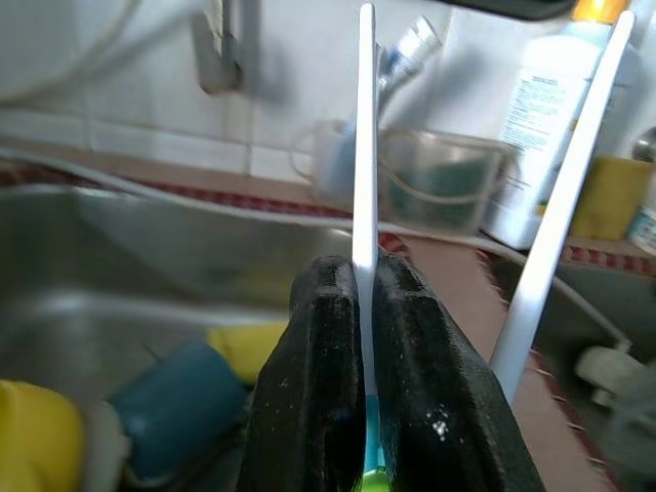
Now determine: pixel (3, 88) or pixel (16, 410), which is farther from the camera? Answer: Pixel (3, 88).
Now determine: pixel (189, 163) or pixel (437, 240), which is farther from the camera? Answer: Pixel (189, 163).
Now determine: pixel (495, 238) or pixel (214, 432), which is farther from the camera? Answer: Pixel (495, 238).
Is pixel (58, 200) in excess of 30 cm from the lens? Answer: Yes.
